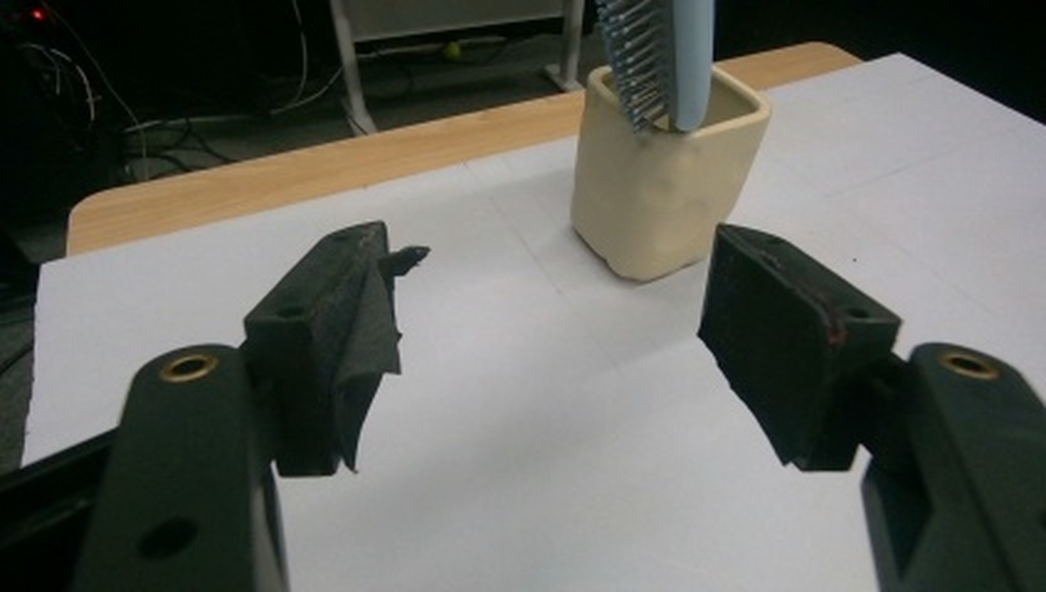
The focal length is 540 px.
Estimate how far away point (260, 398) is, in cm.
7.5
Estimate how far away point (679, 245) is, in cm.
31.9
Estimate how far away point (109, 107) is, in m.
1.521
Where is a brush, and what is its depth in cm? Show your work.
Location: (659, 30)
Edges: (610, 66), (709, 66)
Size in the image = 709 − 610 = 99 px
Physical size ≈ 4.0 cm
Depth = focal length × physical size ÷ size in the image = 540 × 4.0 ÷ 99 = 21.8 cm
